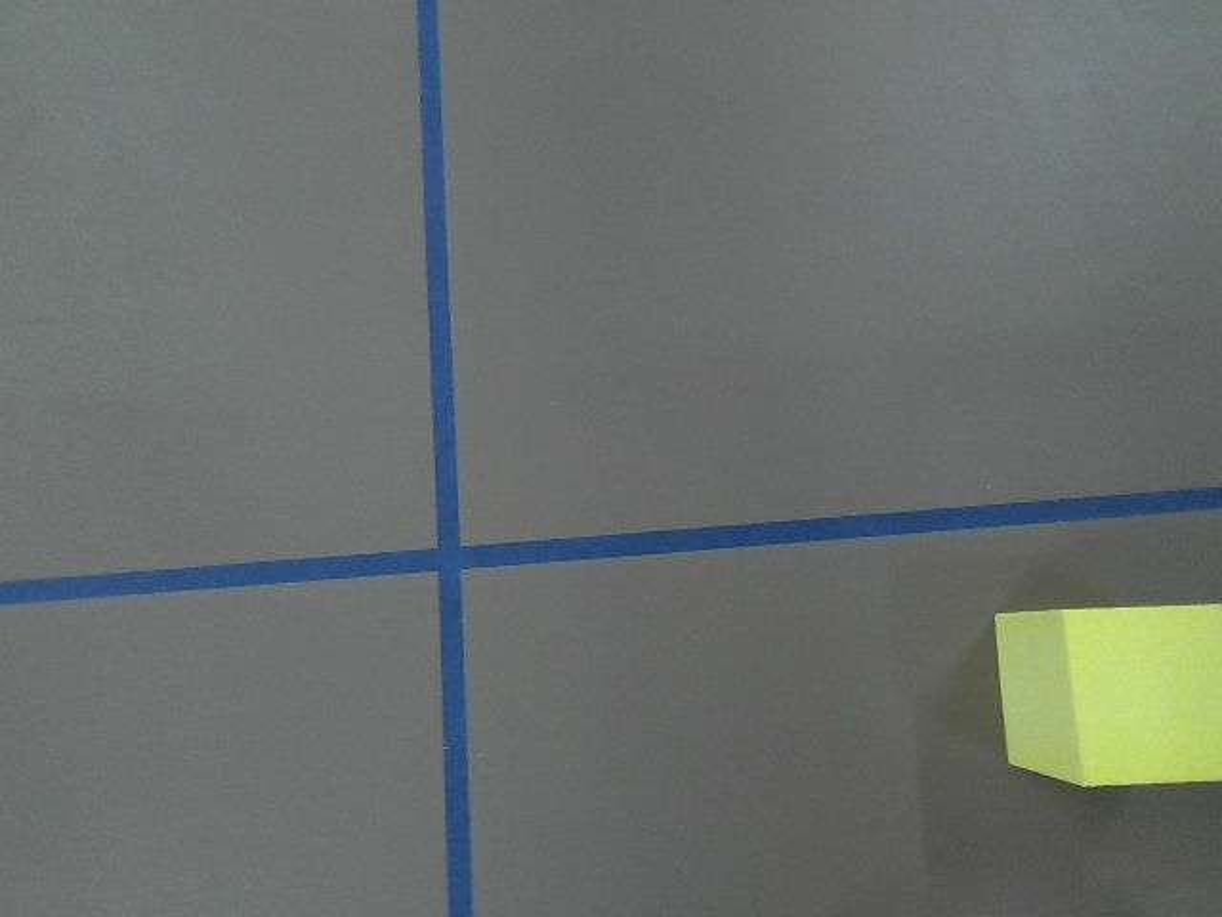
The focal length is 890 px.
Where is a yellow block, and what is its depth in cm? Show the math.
Position in the image: (1116, 692)
Opposite edges: (1107, 609), (1113, 786)
Apparent size = sqrt((1113 - 1107)**2 + (786 - 609)**2) = 177 px
Real size ~ 6.3 cm
Distance from the camera = focal length * real size / apparent size = 890 * 6.3 / 177 = 31.7 cm
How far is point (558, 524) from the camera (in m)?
0.391
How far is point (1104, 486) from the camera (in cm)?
39.5
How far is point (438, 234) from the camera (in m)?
0.414
